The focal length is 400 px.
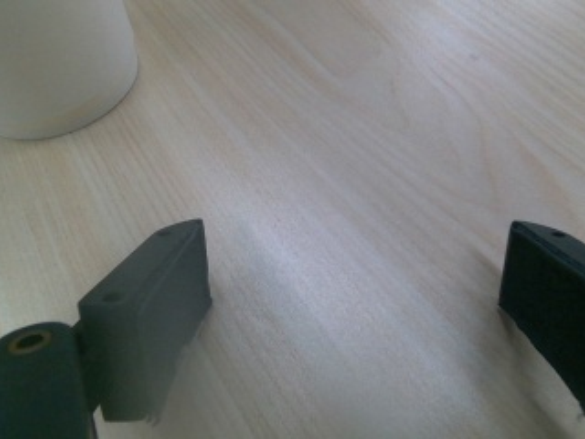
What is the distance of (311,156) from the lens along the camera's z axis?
0.128 meters

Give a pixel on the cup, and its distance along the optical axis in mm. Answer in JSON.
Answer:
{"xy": [26, 64], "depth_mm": 115}

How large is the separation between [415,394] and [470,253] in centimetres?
4.1

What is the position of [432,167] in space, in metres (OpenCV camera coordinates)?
(0.044, -0.016, 0.123)

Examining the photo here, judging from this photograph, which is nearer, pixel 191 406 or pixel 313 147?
pixel 191 406

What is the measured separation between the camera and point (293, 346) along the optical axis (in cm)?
9.9

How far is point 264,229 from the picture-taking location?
11.6 centimetres

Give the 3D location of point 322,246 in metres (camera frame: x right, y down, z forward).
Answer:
(0.009, 0.007, 0.112)

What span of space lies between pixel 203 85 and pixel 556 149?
123 millimetres

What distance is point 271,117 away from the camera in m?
0.137

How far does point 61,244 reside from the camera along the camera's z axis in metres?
0.118

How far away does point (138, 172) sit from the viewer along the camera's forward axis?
129mm

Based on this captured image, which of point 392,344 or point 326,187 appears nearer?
point 392,344

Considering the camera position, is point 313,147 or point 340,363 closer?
point 340,363

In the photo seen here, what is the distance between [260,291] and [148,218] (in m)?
0.041

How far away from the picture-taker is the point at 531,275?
76mm

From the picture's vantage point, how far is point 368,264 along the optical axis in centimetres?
10.9

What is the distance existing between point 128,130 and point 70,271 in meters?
0.051
